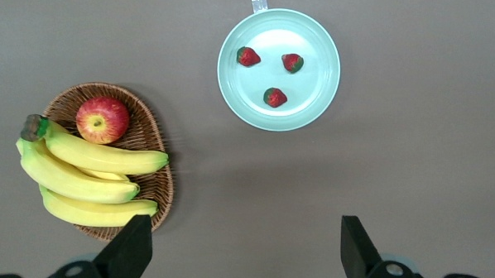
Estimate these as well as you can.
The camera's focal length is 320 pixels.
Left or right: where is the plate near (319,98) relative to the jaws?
right
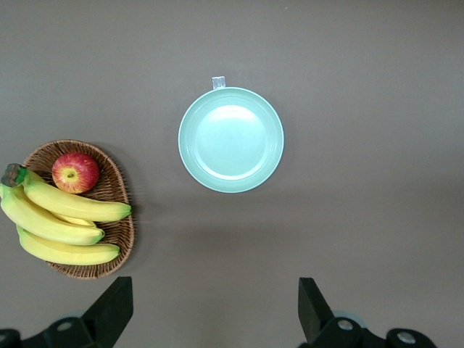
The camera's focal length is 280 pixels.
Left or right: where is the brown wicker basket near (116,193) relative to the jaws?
left
